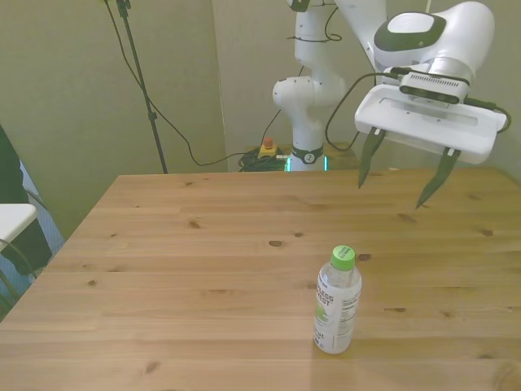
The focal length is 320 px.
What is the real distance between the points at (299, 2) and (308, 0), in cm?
2.1
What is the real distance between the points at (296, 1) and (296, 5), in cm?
1.1
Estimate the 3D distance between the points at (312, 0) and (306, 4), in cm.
1.6
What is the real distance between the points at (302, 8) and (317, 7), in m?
0.04
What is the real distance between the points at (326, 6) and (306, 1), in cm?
6.2
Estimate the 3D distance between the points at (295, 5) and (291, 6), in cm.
1.7
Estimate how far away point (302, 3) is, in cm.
80.7
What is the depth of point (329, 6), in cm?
83.0
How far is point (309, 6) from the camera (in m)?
0.82
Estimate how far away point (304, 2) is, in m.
0.80
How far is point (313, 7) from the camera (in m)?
0.83
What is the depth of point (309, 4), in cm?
81.3
